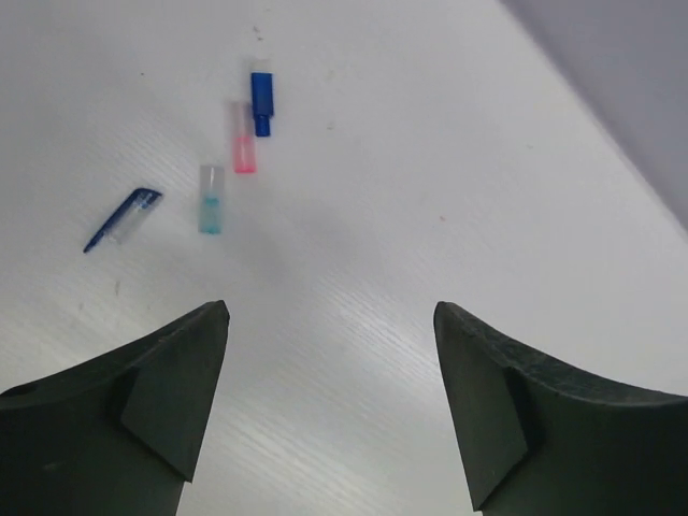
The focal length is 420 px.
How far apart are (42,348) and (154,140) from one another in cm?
13.0

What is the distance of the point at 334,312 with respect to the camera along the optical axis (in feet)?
0.893

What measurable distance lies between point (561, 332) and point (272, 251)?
23.1 centimetres

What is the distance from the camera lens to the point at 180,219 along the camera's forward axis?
0.787 feet

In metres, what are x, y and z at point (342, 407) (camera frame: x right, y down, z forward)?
(-0.003, 0.097, 0.282)

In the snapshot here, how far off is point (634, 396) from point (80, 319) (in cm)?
25.6

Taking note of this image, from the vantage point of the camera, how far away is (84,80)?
0.716ft

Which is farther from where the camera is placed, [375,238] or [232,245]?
[375,238]

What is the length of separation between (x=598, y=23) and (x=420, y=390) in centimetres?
25.8

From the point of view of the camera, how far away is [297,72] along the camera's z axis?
0.247m

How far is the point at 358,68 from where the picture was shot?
0.257 metres

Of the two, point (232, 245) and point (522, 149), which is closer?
point (232, 245)

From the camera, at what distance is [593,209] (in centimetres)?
31.8

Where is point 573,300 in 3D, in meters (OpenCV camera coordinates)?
(0.175, 0.028, 0.324)

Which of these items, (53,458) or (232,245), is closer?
(53,458)

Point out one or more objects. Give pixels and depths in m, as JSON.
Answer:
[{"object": "pale teal cap", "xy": [211, 201], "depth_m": 0.243}, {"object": "pink cap", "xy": [243, 149], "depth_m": 0.244}, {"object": "slim blue clip cap", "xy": [122, 220], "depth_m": 0.231}]

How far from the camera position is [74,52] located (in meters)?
0.216

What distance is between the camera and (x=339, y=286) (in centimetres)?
27.1
